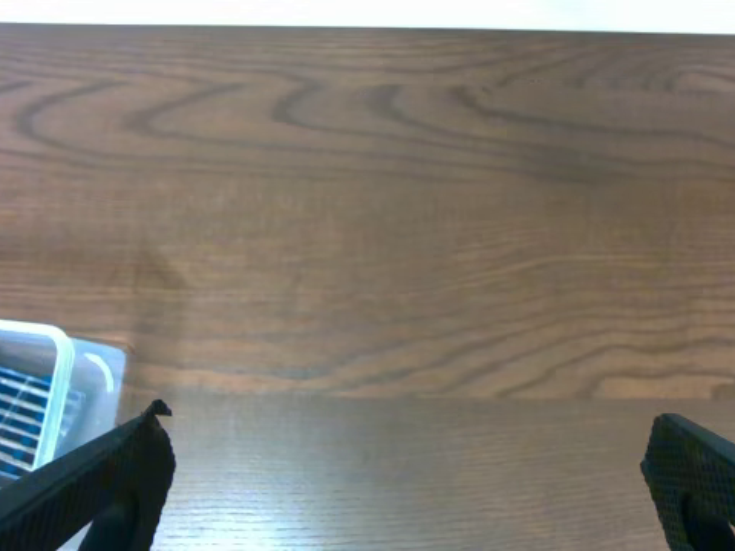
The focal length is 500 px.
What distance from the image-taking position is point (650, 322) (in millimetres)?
411

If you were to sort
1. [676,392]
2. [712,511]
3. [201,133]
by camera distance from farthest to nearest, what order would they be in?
1. [201,133]
2. [676,392]
3. [712,511]

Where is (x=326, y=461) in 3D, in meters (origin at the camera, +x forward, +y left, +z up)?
(0.406, 0.032, -0.151)

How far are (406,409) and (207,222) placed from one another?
0.790 ft

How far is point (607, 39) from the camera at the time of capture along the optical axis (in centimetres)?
47.0

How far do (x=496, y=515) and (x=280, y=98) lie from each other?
1.359ft

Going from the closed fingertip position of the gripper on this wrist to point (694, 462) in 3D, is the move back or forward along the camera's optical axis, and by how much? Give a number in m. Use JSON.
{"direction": "back", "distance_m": 0.019}

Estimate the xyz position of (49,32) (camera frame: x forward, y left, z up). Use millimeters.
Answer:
(509, 312, 240)

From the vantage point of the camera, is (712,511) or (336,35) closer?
(712,511)

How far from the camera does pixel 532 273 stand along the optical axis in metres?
0.43

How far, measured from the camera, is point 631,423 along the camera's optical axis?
395 millimetres

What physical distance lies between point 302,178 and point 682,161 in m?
0.35

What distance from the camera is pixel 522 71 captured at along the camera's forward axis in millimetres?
469

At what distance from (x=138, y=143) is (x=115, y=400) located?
233 millimetres

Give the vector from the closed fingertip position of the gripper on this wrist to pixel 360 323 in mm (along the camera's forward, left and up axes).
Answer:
(333, 12, -7)

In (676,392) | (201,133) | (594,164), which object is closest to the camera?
(676,392)

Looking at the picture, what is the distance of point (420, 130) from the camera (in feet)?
1.52

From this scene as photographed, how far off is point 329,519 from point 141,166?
1.158ft

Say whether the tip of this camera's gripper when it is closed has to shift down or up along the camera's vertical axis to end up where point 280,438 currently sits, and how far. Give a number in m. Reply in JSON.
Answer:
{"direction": "down", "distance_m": 0.099}

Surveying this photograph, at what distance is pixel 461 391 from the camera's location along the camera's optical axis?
1.346 feet

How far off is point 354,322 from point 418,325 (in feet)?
0.18

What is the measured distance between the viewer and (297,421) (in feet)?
1.36

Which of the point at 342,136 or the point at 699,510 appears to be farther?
the point at 342,136

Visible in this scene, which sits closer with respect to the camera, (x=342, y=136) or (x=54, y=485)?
(x=54, y=485)

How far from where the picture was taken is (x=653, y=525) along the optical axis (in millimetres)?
378

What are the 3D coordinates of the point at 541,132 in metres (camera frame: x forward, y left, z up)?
(0.454, -0.163, 0.135)

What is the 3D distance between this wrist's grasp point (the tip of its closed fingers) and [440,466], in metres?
0.33
